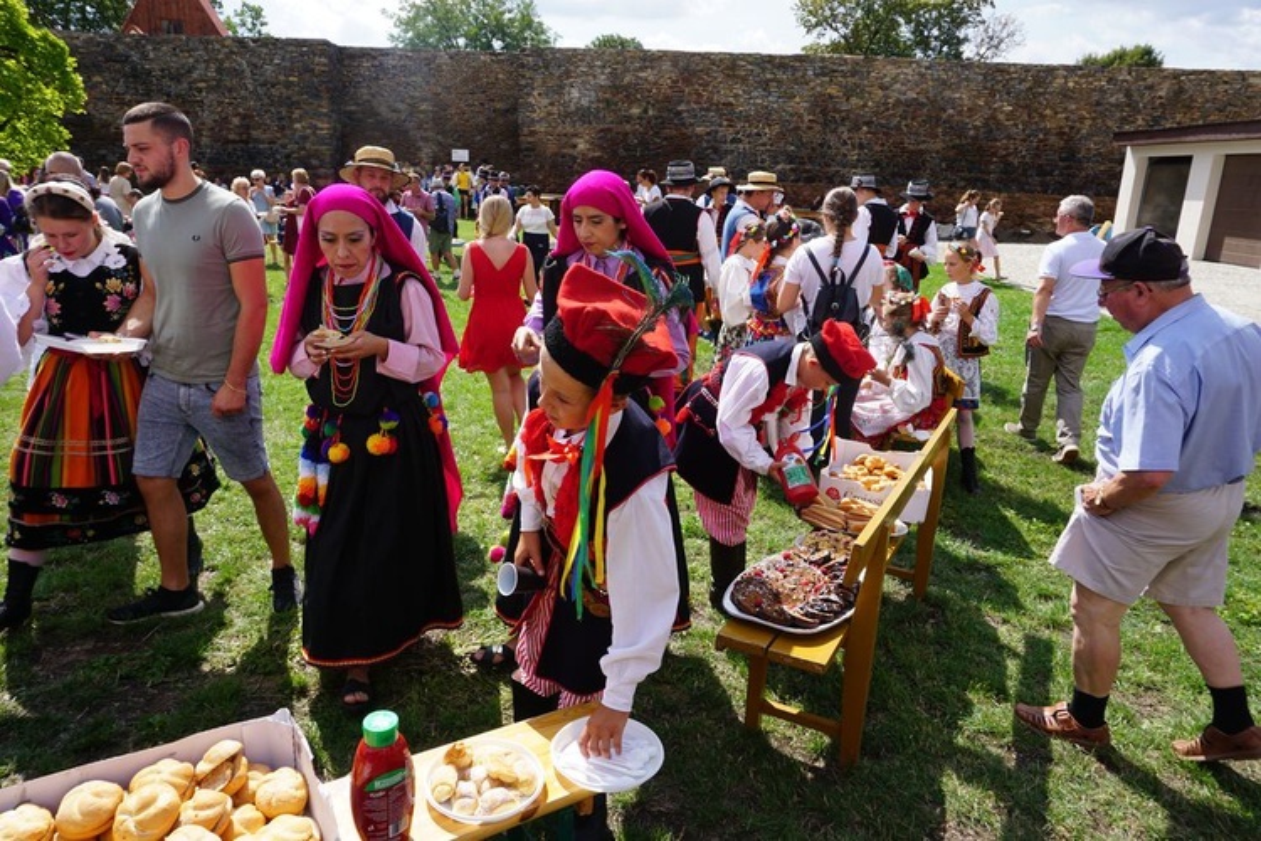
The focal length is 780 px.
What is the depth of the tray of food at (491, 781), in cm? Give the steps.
Endpoints: (425, 782), (545, 781)
Real size ≈ 29.7 cm
Apparent size = sqrt((545 - 425)^2 + (782 - 781)^2) = 120 px
Distance from the camera = focal length * real size / apparent size = 780 * 29.7 / 120 = 193.1 cm
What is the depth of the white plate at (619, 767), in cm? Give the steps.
Endpoints: (549, 754), (664, 758)
Real size ≈ 29.2 cm
Apparent size = sqrt((664 - 549)^2 + (758 - 754)^2) = 115 px
Distance from the camera = focal length * real size / apparent size = 780 * 29.2 / 115 = 198.1 cm
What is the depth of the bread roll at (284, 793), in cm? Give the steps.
Endpoints: (253, 796), (308, 796)
Real size ≈ 12.7 cm
Apparent size = 308 - 253 = 55 px
Distance from the camera = focal length * real size / apparent size = 780 * 12.7 / 55 = 180.1 cm
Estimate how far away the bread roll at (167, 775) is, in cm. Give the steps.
Endpoints: (131, 778), (194, 786)
Real size ≈ 14.5 cm
Apparent size = sqrt((194 - 131)^2 + (786 - 778)^2) = 64 px
Distance from the camera = focal length * real size / apparent size = 780 * 14.5 / 64 = 176.7 cm
